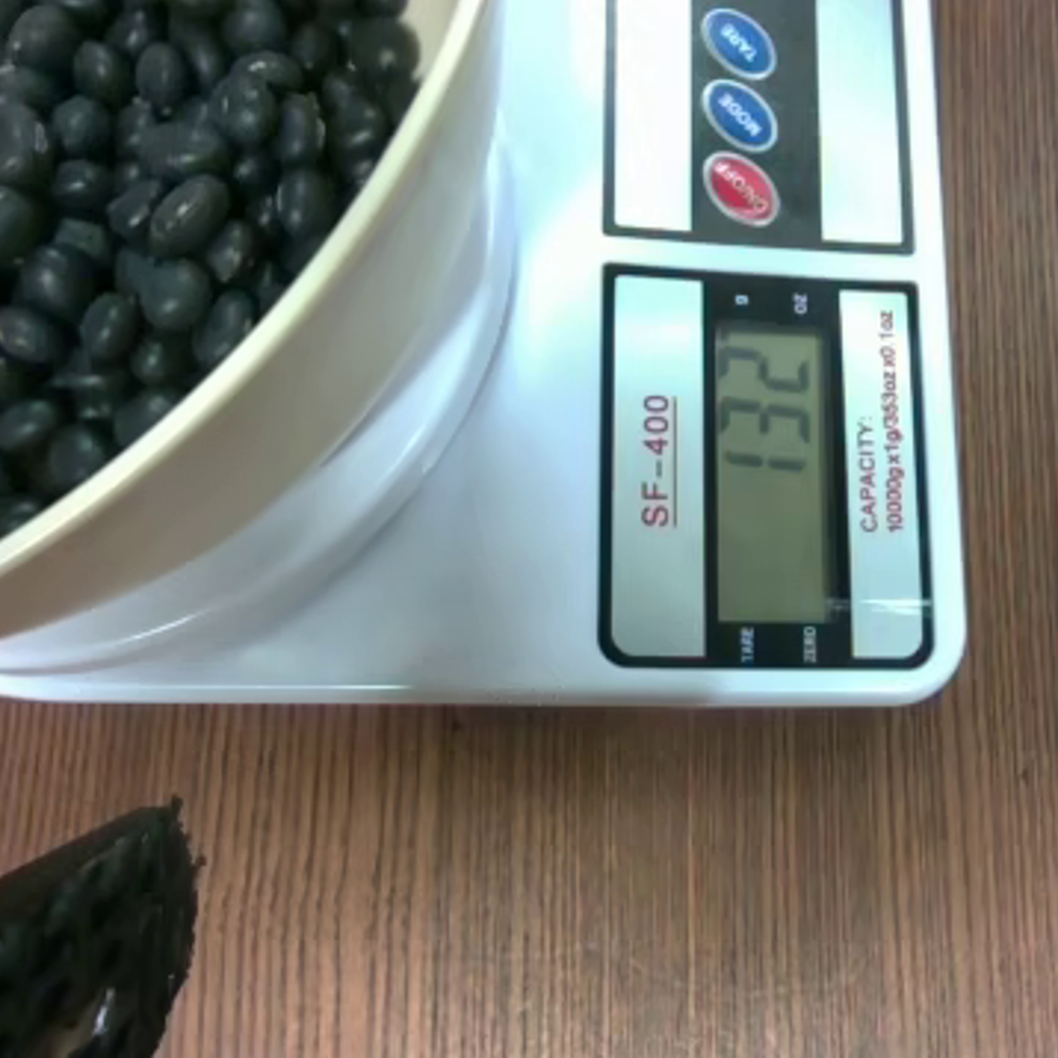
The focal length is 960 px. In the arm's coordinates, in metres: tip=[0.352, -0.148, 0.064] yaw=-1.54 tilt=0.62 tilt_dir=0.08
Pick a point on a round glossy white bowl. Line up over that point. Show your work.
Round glossy white bowl: at (308, 362)
Spot straight below the gripper: (668, 787)
Error right in the picture ≈ -0.029 m
Error up in the picture ≈ 0.044 m
Picture right, in the arm's axes = (cos(yaw), sin(yaw)) = (cos(-1.54), sin(-1.54)) = (0.031, -1.000)
Picture up, in the arm's axes = (-sin(yaw), cos(yaw)) = (1.000, 0.031)
Move = error right × picture right + error up × picture up = -0.029 × (0.031, -1.000) + 0.044 × (1.000, 0.031) = (0.043, 0.030) m
Goal = tip + move = (0.352, -0.148) + (0.043, 0.030) = (0.395, -0.118) m
Length of the move = √(0.043² + 0.030²) = 0.052 m
Lined up to begin with (within 0.02 m)? 0.052 ≥ 0.02, so no
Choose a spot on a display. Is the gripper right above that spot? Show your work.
Display: at (766, 382)
Spot straight below the gripper: (668, 787)
Error right in the picture ≈ 0.016 m
Error up in the picture ≈ 0.069 m
Picture right, in the arm's axes = (cos(yaw), sin(yaw)) = (cos(-1.54), sin(-1.54)) = (0.031, -1.000)
Picture up, in the arm's axes = (-sin(yaw), cos(yaw)) = (1.000, 0.031)
Move = error right × picture right + error up × picture up = 0.016 × (0.031, -1.000) + 0.069 × (1.000, 0.031) = (0.069, -0.014) m
Goal = tip + move = (0.352, -0.148) + (0.069, -0.014) = (0.421, -0.162) m
Length of the move = √(0.069² + (-0.014)²) = 0.070 m
Lined up (within 0.02 m)? 0.070 ≥ 0.02, so no
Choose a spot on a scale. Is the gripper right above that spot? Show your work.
Scale: at (630, 515)
Spot straight below the gripper: (668, 787)
Error right in the picture ≈ -0.006 m
Error up in the picture ≈ 0.045 m
Picture right, in the arm's axes = (cos(yaw), sin(yaw)) = (cos(-1.54), sin(-1.54)) = (0.031, -1.000)
Picture up, in the arm's axes = (-sin(yaw), cos(yaw)) = (1.000, 0.031)
Move = error right × picture right + error up × picture up = -0.006 × (0.031, -1.000) + 0.045 × (1.000, 0.031) = (0.045, 0.007) m
Goal = tip + move = (0.352, -0.148) + (0.045, 0.007) = (0.397, -0.141) m
Length of the move = √(0.045² + 0.007²) = 0.046 m
Lined up (within 0.02 m)? 0.046 ≥ 0.02, so no
